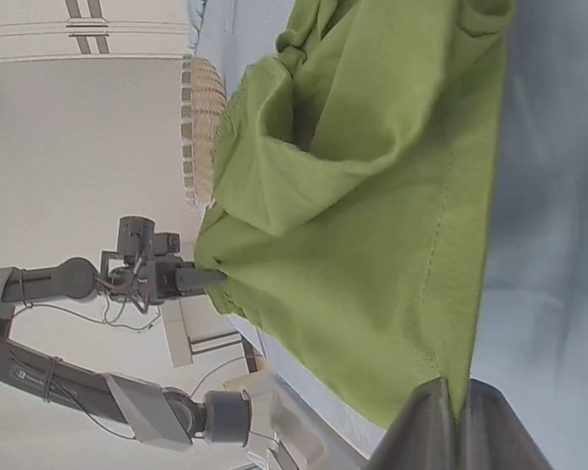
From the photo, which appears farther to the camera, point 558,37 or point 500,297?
point 500,297

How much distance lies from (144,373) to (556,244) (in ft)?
11.987

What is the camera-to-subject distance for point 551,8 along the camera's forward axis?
89mm

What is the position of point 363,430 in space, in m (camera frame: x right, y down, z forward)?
(0.048, 0.163, 0.296)

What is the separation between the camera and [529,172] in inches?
4.35

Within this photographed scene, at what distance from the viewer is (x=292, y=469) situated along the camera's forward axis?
44.4cm

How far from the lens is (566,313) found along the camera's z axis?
10.4 centimetres

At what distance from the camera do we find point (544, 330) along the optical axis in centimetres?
11.4

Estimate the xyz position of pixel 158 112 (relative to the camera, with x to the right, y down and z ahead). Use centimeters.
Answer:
(-104.0, -86.3, 280.2)

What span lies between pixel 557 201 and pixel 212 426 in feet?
1.869

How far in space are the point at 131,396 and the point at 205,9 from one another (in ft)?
3.434

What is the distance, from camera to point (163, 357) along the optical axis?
334.5cm

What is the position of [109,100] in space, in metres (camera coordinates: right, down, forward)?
(-1.351, -0.881, 2.600)

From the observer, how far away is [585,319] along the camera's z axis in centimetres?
9.6

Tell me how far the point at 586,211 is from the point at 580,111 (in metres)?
0.033

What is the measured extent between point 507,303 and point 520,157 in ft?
0.194

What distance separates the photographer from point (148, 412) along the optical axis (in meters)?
0.514

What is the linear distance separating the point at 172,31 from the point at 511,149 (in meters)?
2.472

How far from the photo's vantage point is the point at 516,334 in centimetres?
12.8
